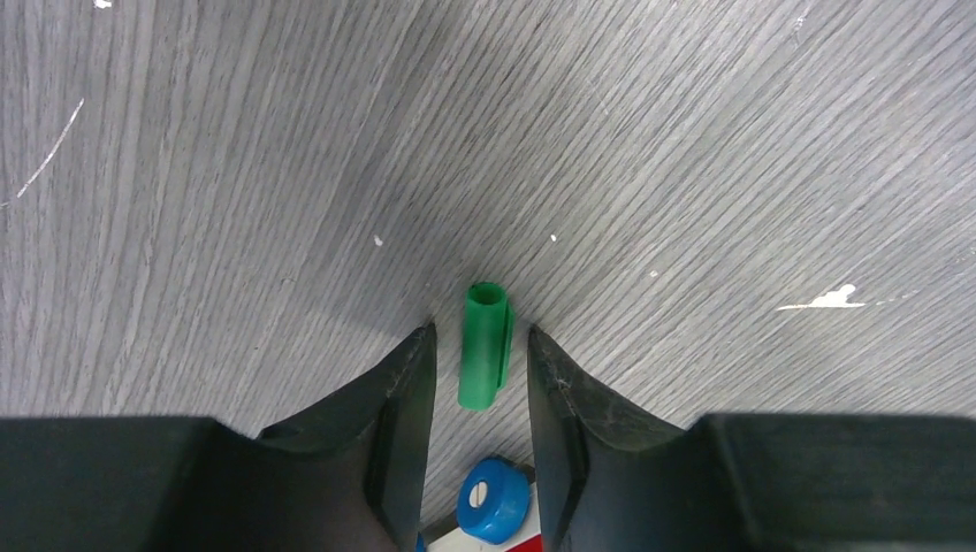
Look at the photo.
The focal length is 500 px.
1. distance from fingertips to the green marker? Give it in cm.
1.7 centimeters
